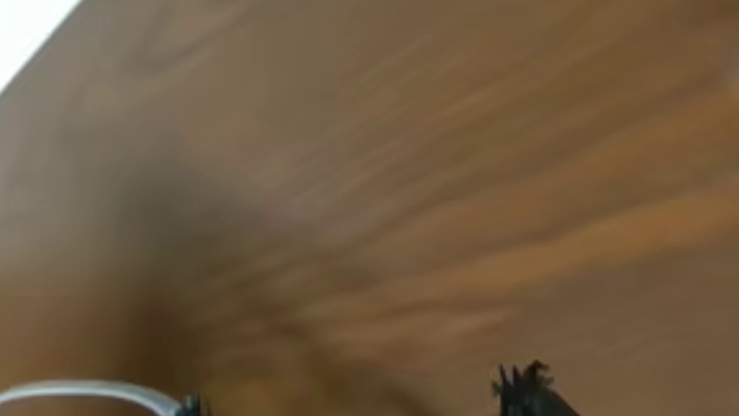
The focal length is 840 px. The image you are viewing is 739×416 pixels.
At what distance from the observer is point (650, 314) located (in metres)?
0.260

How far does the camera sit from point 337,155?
1.236 ft

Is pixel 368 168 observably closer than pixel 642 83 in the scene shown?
No

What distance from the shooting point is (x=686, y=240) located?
255 mm

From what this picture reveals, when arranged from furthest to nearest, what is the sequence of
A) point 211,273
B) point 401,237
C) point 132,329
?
point 132,329 > point 211,273 > point 401,237

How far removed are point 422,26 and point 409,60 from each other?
1.5 centimetres

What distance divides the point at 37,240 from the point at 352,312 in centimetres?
35.1

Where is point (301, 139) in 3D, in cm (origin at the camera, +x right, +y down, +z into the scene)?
(-3.3, -3.3, 39.7)

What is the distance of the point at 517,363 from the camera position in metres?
0.292

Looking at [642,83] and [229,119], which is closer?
[642,83]

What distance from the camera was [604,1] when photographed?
0.944ft

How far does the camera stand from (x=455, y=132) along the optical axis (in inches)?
12.92

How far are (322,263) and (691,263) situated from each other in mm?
168

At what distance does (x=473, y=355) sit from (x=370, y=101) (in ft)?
0.401

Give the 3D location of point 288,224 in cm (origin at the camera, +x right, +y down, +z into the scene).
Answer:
(-3.9, 0.8, 39.6)

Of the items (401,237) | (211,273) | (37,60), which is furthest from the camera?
(37,60)

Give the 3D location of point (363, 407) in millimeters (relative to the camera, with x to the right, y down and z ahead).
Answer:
(-3, 80, 342)

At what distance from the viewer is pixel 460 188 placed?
1.055ft

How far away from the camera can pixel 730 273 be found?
0.801ft

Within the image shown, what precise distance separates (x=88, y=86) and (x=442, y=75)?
34.5cm

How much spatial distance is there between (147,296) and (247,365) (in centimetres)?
10.9

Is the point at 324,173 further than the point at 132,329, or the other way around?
the point at 132,329

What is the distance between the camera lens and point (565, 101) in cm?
29.3
